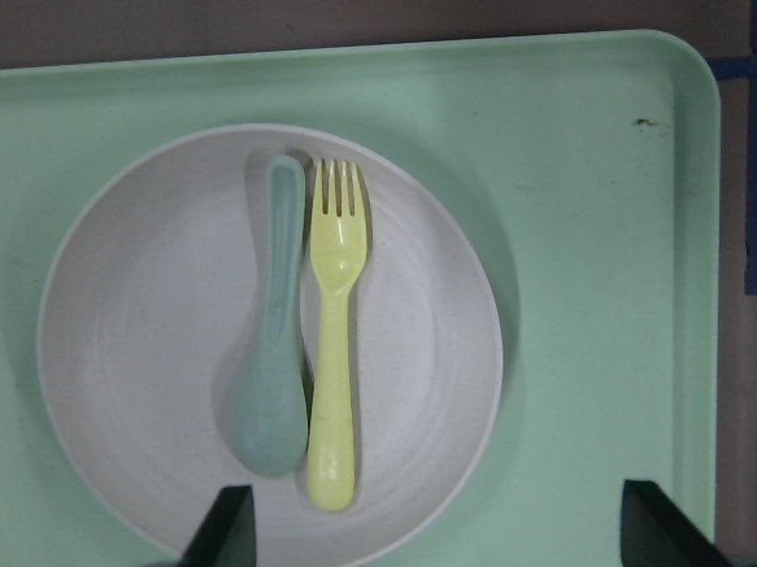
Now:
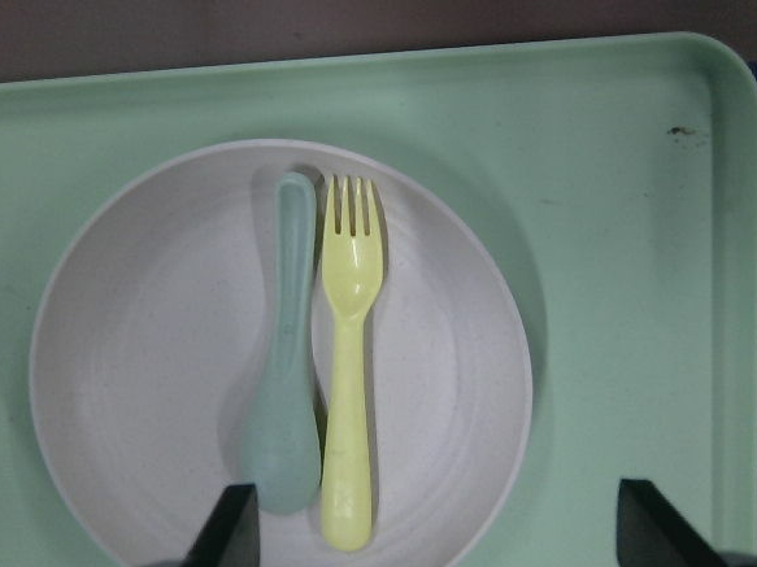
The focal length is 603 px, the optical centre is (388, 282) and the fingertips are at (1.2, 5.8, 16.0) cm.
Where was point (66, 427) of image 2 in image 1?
[71, 391]
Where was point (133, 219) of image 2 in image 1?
[134, 198]
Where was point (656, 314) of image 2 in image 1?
[621, 294]
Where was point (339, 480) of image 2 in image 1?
[324, 444]
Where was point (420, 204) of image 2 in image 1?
[401, 187]
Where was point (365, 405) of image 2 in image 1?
[349, 374]
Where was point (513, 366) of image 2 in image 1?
[486, 341]
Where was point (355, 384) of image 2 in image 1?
[339, 355]
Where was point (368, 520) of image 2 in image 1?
[351, 482]
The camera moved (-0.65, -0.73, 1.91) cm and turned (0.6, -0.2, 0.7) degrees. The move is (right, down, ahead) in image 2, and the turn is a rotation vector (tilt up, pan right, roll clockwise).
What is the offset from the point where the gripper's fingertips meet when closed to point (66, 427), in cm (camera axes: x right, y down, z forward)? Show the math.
In image 1: (71, 391)
Lens distortion: small
With the camera's turn undone = (71, 391) rotated by (-0.6, 0.2, -0.7) degrees = (74, 401)
Disparity in y = 401 - 427 = -26 px
Pixels from centre = 401 - 282 = 119 px
Depth = (focal length × move down - pixels from centre × move ahead) / disparity = (603 × (-0.73) - 119 × 1.91) / (-26) = (-440.19 - 227.29) / (-26) = -667.48 / (-26) = 25.7 cm
Right of the camera = (x - centre x) × depth / focal length = (66 - 388) × 25.7 / 603 = -13.7 cm
Down from the camera = (y - centre y) × depth / focal length = (427 - 282) × 25.7 / 603 = 6.2 cm
From the fingertips = (right, down, depth) - fingertips = (-13.7, 6.2, 25.7) - (1.2, 5.8, 16.0) = (-14.9, 0.4, 9.7) cm
Between the fingers? no
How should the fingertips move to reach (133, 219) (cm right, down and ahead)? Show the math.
In image 1: (134, 198)
Lens distortion: small, but the parallax is too slight for a reliable depth
Depth ≈ 23.8 cm
Right of the camera = (x - centre x) × depth / focal length = (133 - 388) × 23.8 / 603 = -10.1 cm
Down from the camera = (y - centre y) × depth / focal length = (219 - 282) × 23.8 / 603 = -2.5 cm
From the fingertips = (right, down, depth) - fingertips = (-10.1, -2.5, 23.8) - (1.2, 5.8, 16.0) = (-11.3, -8.3, 7.8) cm
Between the fingers? no
